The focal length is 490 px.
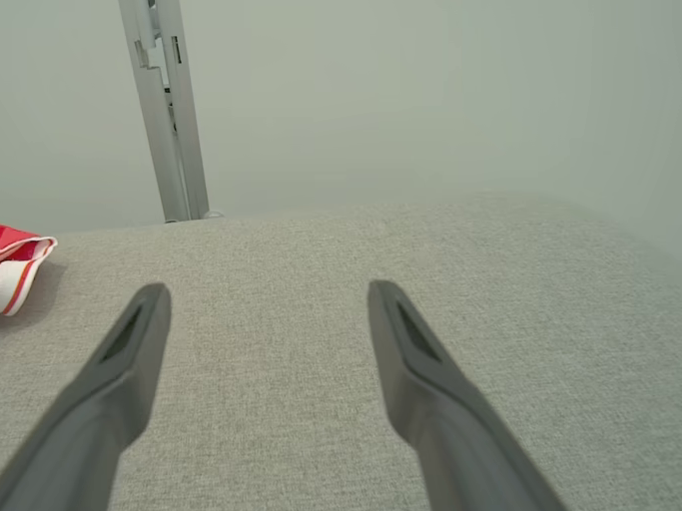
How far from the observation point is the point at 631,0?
0.726 metres

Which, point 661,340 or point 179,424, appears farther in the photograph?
point 661,340

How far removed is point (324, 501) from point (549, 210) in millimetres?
371

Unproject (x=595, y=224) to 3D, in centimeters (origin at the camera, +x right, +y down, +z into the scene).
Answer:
(21.7, -2.7, 46.8)

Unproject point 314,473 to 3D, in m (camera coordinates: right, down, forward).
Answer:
(-0.013, 0.099, 0.223)

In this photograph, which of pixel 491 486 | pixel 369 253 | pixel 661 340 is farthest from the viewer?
pixel 369 253

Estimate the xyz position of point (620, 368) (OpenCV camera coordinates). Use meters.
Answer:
(0.151, 0.062, 0.296)

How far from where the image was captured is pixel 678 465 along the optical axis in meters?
0.245

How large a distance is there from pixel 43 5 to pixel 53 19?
0.020 meters

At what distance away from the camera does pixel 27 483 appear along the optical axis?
0.055m

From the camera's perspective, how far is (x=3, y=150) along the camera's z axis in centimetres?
65.1

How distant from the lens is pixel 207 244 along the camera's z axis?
16.20 inches

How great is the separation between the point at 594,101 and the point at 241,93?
1.708 feet

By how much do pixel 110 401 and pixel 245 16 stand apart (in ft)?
2.214

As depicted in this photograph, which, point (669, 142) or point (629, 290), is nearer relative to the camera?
point (629, 290)

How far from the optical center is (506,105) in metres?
0.772

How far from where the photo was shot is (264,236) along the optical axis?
1.390 ft

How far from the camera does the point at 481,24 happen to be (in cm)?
70.8

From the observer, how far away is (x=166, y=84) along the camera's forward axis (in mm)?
668

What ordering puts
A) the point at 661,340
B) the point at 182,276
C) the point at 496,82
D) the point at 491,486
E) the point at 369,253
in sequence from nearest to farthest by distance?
the point at 491,486 < the point at 661,340 < the point at 182,276 < the point at 369,253 < the point at 496,82

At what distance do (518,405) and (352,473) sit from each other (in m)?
0.096

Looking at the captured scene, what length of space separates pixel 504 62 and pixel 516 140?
4.79 inches
